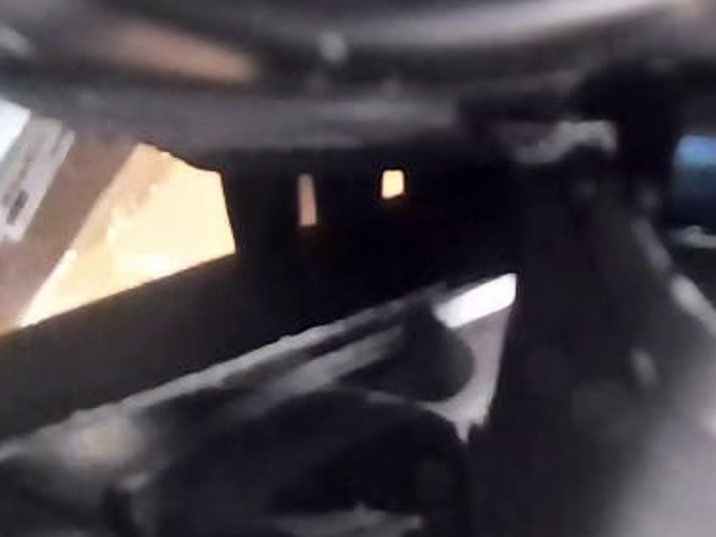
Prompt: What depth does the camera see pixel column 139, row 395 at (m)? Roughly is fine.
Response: 0.08 metres

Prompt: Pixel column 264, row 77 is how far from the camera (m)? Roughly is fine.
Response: 0.05 metres

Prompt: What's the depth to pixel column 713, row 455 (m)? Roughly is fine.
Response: 0.04 metres

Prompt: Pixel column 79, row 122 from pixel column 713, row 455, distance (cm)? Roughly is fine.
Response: 6 centimetres

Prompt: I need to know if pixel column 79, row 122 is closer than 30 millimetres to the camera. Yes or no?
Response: no

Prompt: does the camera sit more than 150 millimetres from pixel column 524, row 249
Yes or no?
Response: no

